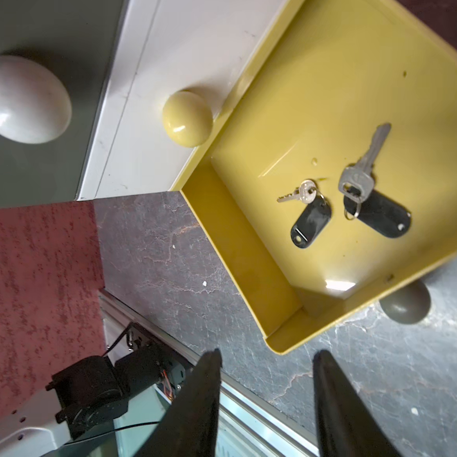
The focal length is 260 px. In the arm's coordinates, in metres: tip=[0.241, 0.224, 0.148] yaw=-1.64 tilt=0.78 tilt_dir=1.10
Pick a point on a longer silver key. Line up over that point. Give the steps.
Longer silver key: at (359, 178)
Where the gripper would land: (388, 264)
Gap right in the image ≈ -0.024 m
Gap up in the image ≈ 0.057 m
Image right, in the arm's axes = (cos(yaw), sin(yaw)) = (cos(-1.64), sin(-1.64)) = (-0.069, -0.998)
Image up, in the arm's axes = (-sin(yaw), cos(yaw)) = (0.998, -0.069)
Move = gap right × image right + gap up × image up = -0.024 × (-0.069, -0.998) + 0.057 × (0.998, -0.069) = (0.059, 0.020) m
Goal = tip + move = (0.241, 0.224) + (0.059, 0.020) = (0.300, 0.244) m
Distance to move = √(0.059² + 0.020²) = 0.062 m
Lined up to begin with (within 0.02 m)? 0.062 ≥ 0.02, so no
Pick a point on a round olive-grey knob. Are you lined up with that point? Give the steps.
Round olive-grey knob: at (405, 309)
Where the gripper would land: (388, 264)
Gap right in the image ≈ 0.022 m
Gap up in the image ≈ -0.011 m
Image right, in the arm's axes = (cos(yaw), sin(yaw)) = (cos(-1.64), sin(-1.64)) = (-0.069, -0.998)
Image up, in the arm's axes = (-sin(yaw), cos(yaw)) = (0.998, -0.069)
Move = gap right × image right + gap up × image up = 0.022 × (-0.069, -0.998) + (-0.011) × (0.998, -0.069) = (-0.012, -0.021) m
Goal = tip + move = (0.241, 0.224) + (-0.012, -0.021) = (0.229, 0.203) m
Distance to move = √((-0.012)² + (-0.021)²) = 0.024 m
Lined up (within 0.02 m)? 0.024 ≥ 0.02, so no
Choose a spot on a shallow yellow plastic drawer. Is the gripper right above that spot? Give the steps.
Shallow yellow plastic drawer: at (420, 109)
Where the gripper would land: (388, 264)
Gap right in the image ≈ 0.011 m
Gap up in the image ≈ 0.099 m
Image right, in the arm's axes = (cos(yaw), sin(yaw)) = (cos(-1.64), sin(-1.64)) = (-0.069, -0.998)
Image up, in the arm's axes = (-sin(yaw), cos(yaw)) = (0.998, -0.069)
Move = gap right × image right + gap up × image up = 0.011 × (-0.069, -0.998) + 0.099 × (0.998, -0.069) = (0.098, -0.018) m
Goal = tip + move = (0.241, 0.224) + (0.098, -0.018) = (0.339, 0.206) m
Distance to move = √(0.098² + (-0.018)²) = 0.100 m
Lined up (within 0.02 m)? 0.100 ≥ 0.02, so no
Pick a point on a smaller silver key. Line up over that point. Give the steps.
Smaller silver key: at (308, 192)
Where the gripper would land: (388, 264)
Gap right in the image ≈ -0.067 m
Gap up in the image ≈ 0.044 m
Image right, in the arm's axes = (cos(yaw), sin(yaw)) = (cos(-1.64), sin(-1.64)) = (-0.069, -0.998)
Image up, in the arm's axes = (-sin(yaw), cos(yaw)) = (0.998, -0.069)
Move = gap right × image right + gap up × image up = -0.067 × (-0.069, -0.998) + 0.044 × (0.998, -0.069) = (0.049, 0.064) m
Goal = tip + move = (0.241, 0.224) + (0.049, 0.064) = (0.290, 0.288) m
Distance to move = √(0.049² + 0.064²) = 0.081 m
Lined up to begin with (within 0.02 m)? 0.081 ≥ 0.02, so no
